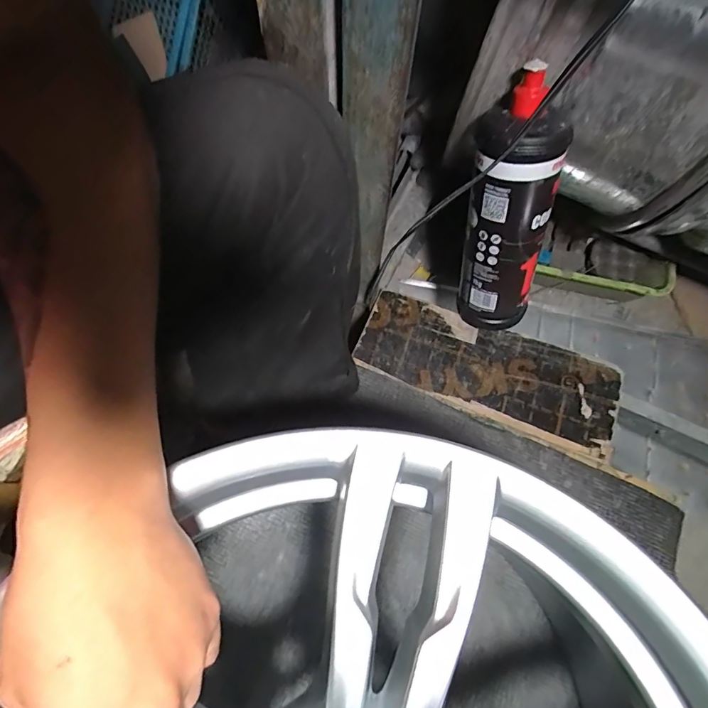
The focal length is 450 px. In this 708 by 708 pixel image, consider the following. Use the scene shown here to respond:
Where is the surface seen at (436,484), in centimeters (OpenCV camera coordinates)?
(5.2, 8.1, 28.2)

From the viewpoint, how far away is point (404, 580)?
43.7 cm

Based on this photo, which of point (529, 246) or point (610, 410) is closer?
point (529, 246)

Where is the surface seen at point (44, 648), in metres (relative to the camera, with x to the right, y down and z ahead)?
(-0.120, 0.114, 0.176)

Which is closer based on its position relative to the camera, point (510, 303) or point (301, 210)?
point (301, 210)

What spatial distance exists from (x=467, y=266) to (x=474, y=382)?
0.134 metres

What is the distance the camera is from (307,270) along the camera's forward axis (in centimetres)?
32.4

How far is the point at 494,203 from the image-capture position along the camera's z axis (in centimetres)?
42.7

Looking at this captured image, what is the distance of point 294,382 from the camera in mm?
438

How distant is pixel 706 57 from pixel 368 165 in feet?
1.031

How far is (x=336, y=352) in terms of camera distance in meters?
0.435

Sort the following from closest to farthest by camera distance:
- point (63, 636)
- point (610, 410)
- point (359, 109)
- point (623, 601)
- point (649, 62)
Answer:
1. point (63, 636)
2. point (623, 601)
3. point (359, 109)
4. point (649, 62)
5. point (610, 410)

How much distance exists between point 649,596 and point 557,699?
0.250 metres

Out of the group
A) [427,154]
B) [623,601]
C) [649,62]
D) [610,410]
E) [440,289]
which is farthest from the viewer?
[440,289]

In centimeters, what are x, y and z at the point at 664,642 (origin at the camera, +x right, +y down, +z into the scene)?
(17.4, 16.2, 25.5)

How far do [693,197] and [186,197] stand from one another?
0.458 m

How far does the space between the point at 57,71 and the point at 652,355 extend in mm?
819

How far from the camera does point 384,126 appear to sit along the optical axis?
0.995 ft

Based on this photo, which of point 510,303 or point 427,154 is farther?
point 427,154

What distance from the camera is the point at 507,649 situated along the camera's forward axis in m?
0.434

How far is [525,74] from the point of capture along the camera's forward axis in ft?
1.233

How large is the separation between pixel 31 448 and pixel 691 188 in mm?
544

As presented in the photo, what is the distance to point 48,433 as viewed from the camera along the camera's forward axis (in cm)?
18.9
